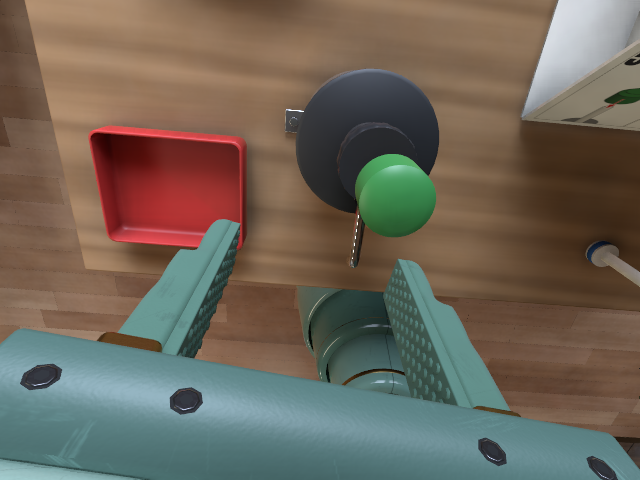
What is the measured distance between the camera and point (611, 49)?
371 mm

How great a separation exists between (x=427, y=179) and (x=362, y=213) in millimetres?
37

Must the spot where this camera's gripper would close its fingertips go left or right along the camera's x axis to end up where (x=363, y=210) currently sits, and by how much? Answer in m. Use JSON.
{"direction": "right", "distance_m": 0.025}

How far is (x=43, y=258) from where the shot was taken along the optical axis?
4.578ft

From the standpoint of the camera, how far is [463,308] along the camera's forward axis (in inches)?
59.20

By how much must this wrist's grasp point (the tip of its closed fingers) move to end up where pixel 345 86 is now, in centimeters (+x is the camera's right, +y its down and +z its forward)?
(2.2, -13.0, 13.3)

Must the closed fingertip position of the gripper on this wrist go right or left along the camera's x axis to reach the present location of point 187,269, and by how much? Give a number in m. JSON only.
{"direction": "left", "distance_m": 0.037}

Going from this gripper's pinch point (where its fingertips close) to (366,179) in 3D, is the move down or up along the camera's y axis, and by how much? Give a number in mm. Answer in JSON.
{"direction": "up", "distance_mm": 40}

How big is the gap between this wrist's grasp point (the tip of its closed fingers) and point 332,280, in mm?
349

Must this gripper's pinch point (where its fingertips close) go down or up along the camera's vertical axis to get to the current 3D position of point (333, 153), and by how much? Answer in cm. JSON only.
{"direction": "up", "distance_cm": 8.3}

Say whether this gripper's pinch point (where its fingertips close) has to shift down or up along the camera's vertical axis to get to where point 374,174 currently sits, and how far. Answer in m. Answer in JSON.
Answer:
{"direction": "up", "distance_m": 0.042}

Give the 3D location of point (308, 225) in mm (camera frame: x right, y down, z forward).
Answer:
(-15, -18, 461)

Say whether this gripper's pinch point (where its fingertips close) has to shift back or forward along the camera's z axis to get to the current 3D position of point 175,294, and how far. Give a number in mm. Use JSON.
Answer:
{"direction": "back", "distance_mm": 58}

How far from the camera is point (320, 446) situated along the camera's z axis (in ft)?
0.176

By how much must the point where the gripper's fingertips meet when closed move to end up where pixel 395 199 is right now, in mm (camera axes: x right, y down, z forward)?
(40, -29, 30)

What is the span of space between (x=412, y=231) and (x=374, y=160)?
0.145 feet

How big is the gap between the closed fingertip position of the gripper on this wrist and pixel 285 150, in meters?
0.292

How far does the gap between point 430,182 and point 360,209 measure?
3.8 cm

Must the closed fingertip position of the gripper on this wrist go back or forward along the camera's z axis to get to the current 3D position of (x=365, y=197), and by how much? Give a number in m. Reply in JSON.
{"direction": "forward", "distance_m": 0.033}

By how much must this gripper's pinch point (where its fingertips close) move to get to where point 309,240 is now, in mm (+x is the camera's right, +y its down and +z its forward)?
(-12, -8, 318)
